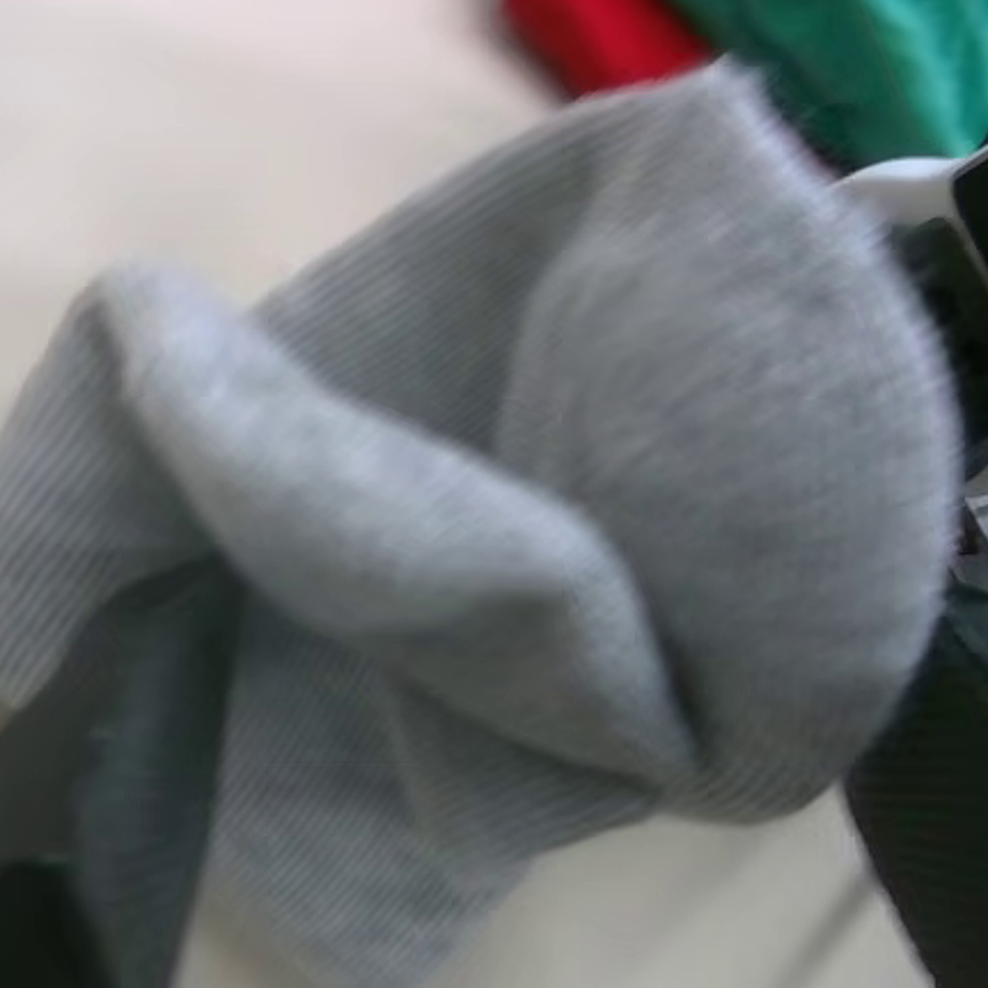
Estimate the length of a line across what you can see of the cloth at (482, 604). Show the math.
Real size ≈ 6.4 cm
Edges: (323, 262), (589, 833)
Size in pixels = √((589 − 323)² + (833 − 262)²) = 630 px
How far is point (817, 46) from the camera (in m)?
0.254
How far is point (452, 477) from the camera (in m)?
0.069
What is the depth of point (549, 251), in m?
0.088
